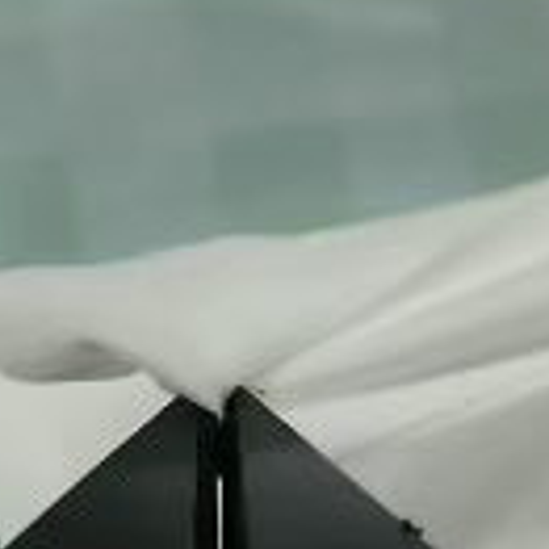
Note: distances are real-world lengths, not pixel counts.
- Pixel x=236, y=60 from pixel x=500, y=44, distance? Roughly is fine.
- 9 cm
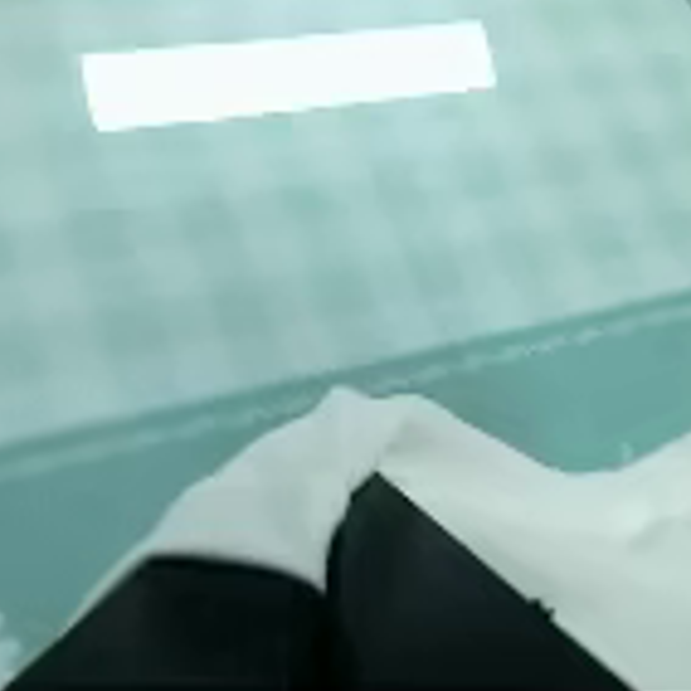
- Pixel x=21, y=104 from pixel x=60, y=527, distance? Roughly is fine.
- 31 cm
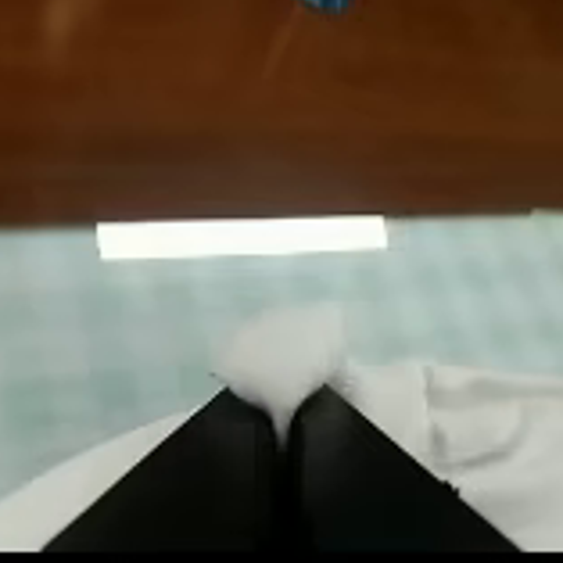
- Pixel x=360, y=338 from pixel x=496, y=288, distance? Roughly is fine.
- 21 cm
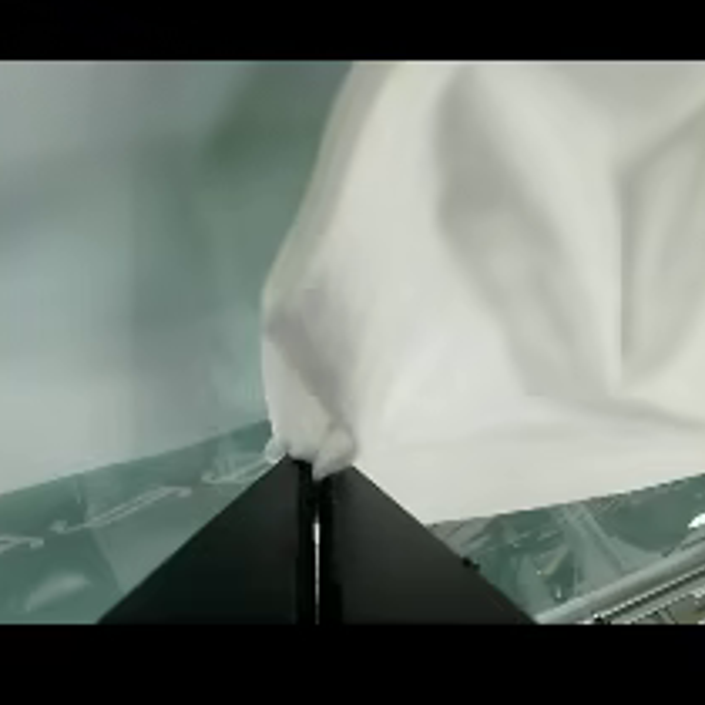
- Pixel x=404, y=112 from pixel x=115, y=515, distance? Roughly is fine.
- 11 cm
